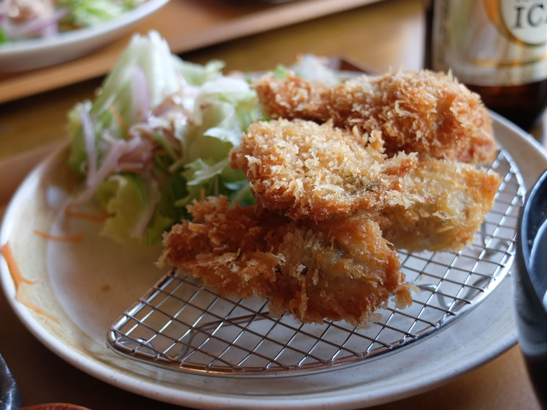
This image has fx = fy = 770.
Input: Need to know how much deeper the shredded cabbage located at (159,138) is than the wire cooling rack located at (329,344). I need it in mm.
Output: Estimated 70 millimeters.
Input: So how far away from us is the golden fried food located at (289,260) in this picture? I need it in mm.
Output: Around 263 millimeters.
Input: I'd like the distance from the camera to the shredded carrot located at (59,238). I need it in mm.
Output: The camera is 334 millimeters from the shredded carrot located at (59,238).
Input: Check which of pixel (143,164) and pixel (423,146) is farther from the camera.
Output: Pixel (143,164), it's more distant.
Input: whether pixel (373,180) is farther from the viewer than pixel (470,49)
Output: No
